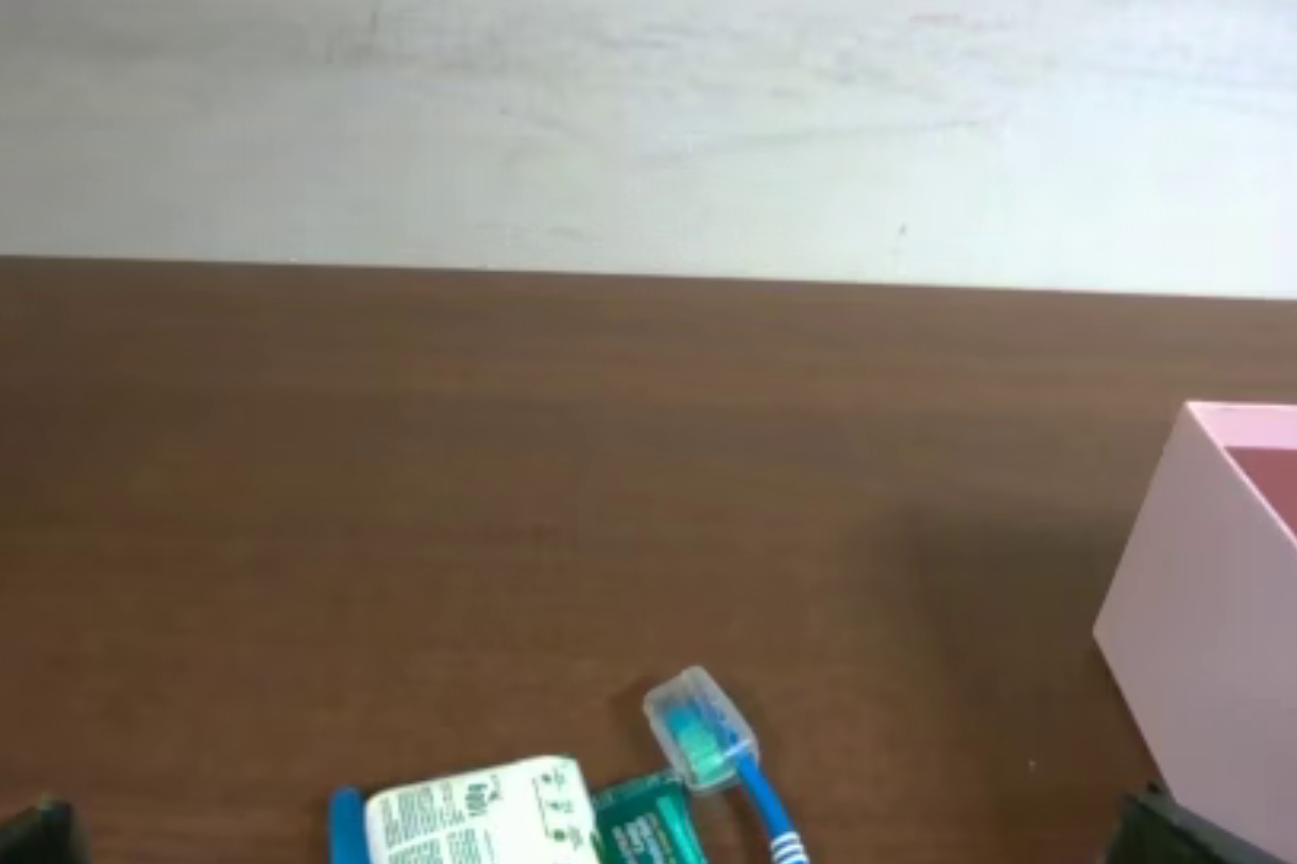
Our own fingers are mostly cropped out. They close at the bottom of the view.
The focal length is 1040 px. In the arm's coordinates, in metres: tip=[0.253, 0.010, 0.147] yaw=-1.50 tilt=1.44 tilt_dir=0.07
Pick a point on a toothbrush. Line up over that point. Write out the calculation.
Toothbrush: at (699, 722)
Going straight down, the gripper lands: below the picture
Offset right in the picture ≈ 0.032 m
Offset up in the picture ≈ 0.156 m
Picture right, in the arm's axes = (cos(yaw), sin(yaw)) = (cos(-1.50), sin(-1.50)) = (0.071, -0.997)
Picture up, in the arm's axes = (-sin(yaw), cos(yaw)) = (0.997, 0.071)
Move = offset right * picture right + offset up * picture up = 0.032 * (0.071, -0.997) + 0.156 * (0.997, 0.071) = (0.158, -0.021) m
New position = tip + move = (0.253, 0.010) + (0.158, -0.021) = (0.411, -0.011) m
Length of the move = sqrt(0.158^2 + (-0.021)^2) = 0.159 m
Lined up before moving (within 0.02 m)? 0.159 >= 0.02, so no
